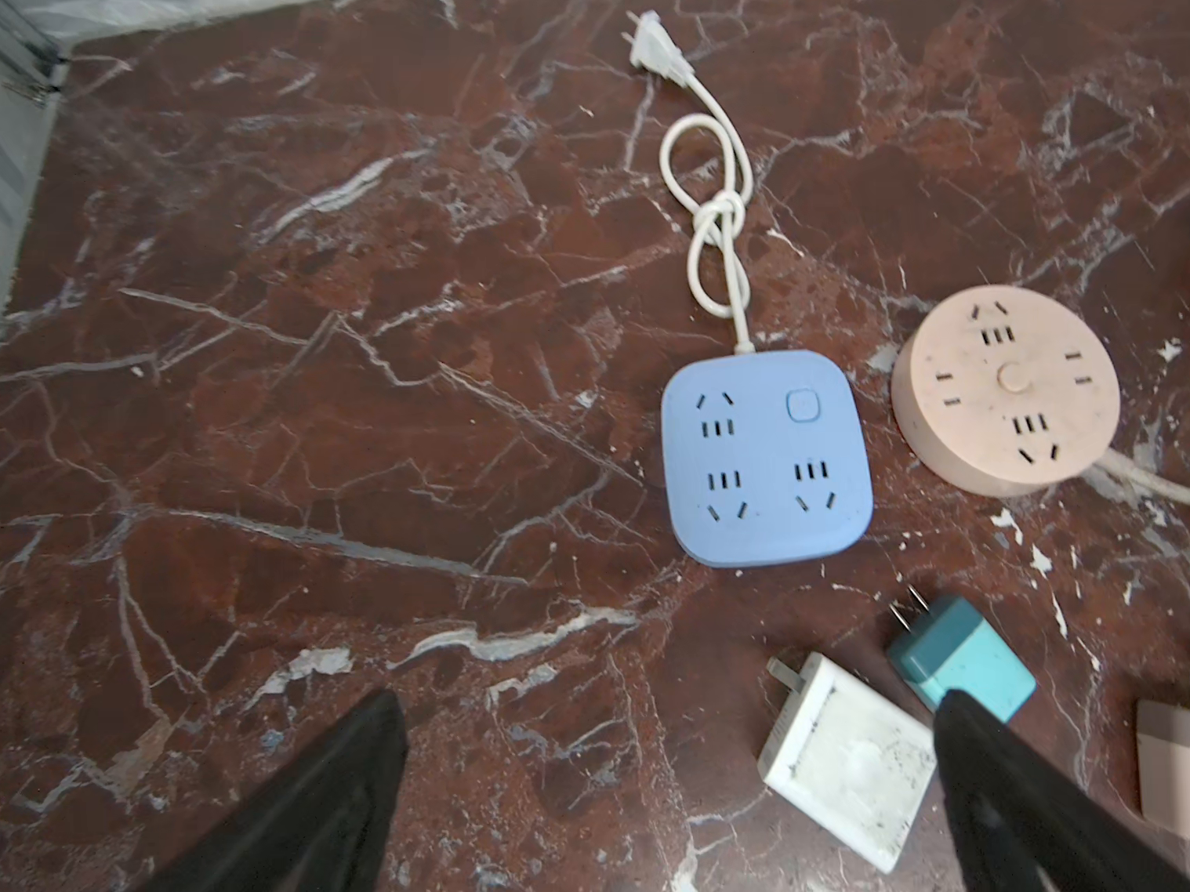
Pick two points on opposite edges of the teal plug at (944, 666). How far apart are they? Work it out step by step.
Real size ~ 4.3 cm
Edge pixels: (916, 693), (990, 626)
Size in pixels = sqrt((990 - 916)**2 + (693 - 626)**2) = 100 px
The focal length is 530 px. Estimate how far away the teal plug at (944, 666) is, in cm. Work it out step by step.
Distance from the camera = focal length * real size / size in pixels = 530 * 4.3 / 100 = 22.8 cm
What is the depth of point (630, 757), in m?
0.250
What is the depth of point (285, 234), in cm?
35.3
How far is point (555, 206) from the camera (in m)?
0.349
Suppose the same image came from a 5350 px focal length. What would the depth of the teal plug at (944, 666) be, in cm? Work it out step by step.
Distance from the camera = focal length * real size / size in pixels = 5350 * 4.3 / 100 = 230.1 cm
